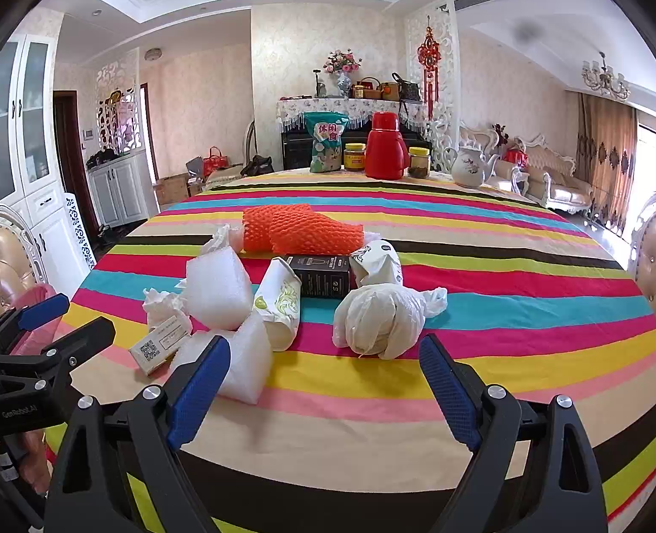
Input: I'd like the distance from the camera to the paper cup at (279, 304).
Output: 9.9 in.
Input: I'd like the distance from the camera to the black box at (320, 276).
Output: 11.7 in.
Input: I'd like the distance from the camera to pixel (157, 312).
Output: 9.3 in.
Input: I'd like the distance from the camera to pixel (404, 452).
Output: 5.9 in.
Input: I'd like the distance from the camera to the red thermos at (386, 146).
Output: 30.7 in.
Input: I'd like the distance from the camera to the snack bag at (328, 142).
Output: 34.2 in.
